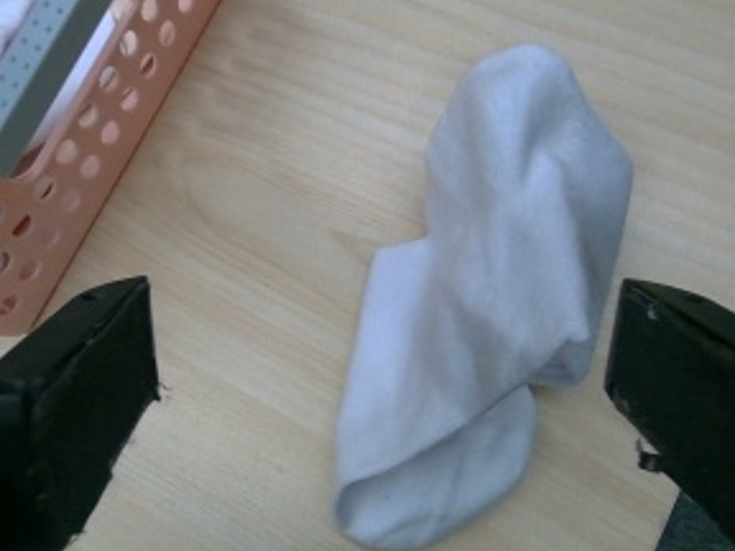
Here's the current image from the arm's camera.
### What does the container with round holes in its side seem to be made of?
It seems to be made of plastic.

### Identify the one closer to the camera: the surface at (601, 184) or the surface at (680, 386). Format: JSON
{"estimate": "surface at (680, 386)"}

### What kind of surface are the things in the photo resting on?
They are resting on a light surface with a wood-grain look.

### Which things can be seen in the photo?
A pale sock-like piece of fabric, part of a pink basket with holes, a grey-blue edge at the basket, and two dark gripper fingers are in view.

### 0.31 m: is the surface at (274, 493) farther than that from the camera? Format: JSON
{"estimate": false}

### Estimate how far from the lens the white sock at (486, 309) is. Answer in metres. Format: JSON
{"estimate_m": 0.153}

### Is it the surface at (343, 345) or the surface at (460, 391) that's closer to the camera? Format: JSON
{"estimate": "surface at (460, 391)"}

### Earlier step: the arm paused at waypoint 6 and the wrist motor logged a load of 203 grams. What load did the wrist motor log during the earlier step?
203 grams

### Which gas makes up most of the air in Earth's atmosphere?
Nitrogen

